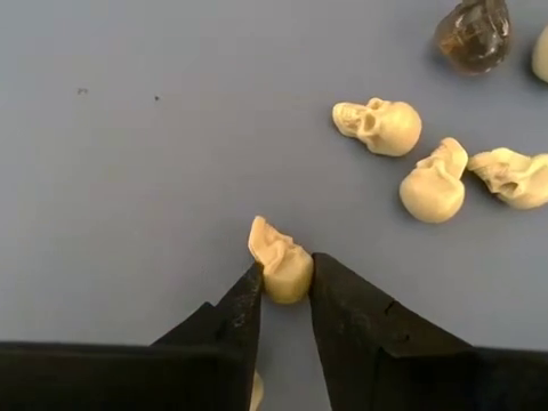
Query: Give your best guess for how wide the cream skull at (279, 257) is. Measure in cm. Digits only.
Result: 1.2
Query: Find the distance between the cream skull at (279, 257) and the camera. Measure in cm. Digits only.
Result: 9.7
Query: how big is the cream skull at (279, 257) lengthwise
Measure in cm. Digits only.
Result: 2.3
